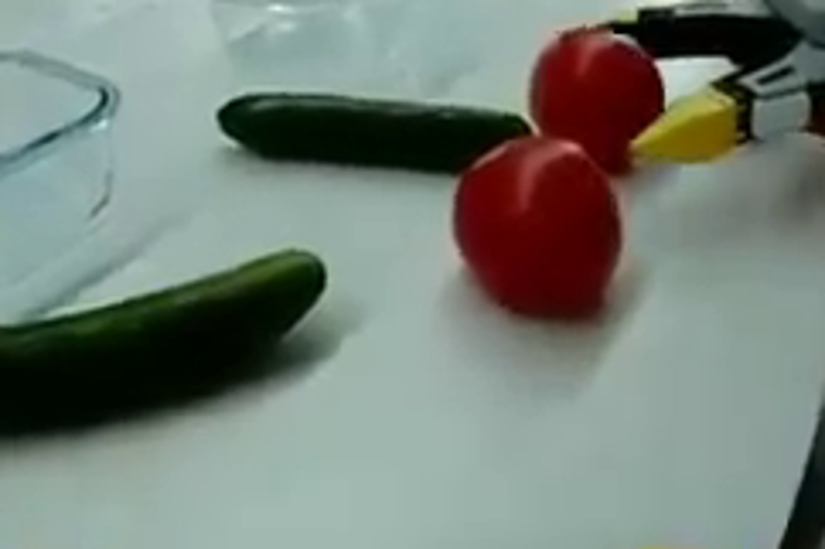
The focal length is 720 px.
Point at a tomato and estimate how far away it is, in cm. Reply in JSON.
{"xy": [533, 199], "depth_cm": 25.5}
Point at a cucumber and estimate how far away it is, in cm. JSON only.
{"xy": [161, 349], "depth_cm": 23.1}
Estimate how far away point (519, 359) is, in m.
0.26
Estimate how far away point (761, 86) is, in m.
0.30
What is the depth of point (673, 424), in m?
0.23
